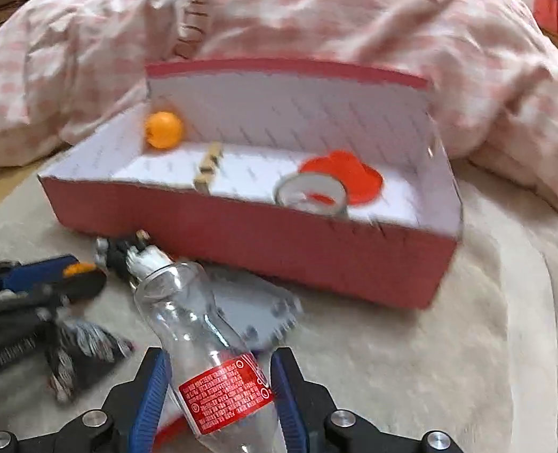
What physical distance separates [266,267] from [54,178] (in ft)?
0.54

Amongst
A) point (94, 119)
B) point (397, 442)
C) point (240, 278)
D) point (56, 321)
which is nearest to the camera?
point (397, 442)

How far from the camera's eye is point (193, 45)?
325mm

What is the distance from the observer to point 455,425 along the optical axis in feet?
0.41

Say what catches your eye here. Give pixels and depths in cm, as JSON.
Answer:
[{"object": "bottle", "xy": [216, 368], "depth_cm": 9.3}]

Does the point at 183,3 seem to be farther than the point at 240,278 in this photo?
Yes

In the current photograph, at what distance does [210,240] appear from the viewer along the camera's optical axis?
0.18 m

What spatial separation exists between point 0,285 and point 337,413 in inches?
7.90

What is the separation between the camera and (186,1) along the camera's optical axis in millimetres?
295

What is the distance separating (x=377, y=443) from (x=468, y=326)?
14.0 cm

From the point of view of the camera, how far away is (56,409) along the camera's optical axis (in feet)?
0.41

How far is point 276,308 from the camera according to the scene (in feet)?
0.56

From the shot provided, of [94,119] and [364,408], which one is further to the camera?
[94,119]

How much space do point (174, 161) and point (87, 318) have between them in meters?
0.18

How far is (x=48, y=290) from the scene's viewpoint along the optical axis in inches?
5.46

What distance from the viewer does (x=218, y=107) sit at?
0.31 meters

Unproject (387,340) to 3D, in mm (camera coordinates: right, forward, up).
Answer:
(61, 164, -59)

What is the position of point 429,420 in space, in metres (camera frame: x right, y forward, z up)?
(0.079, 0.130, -0.090)
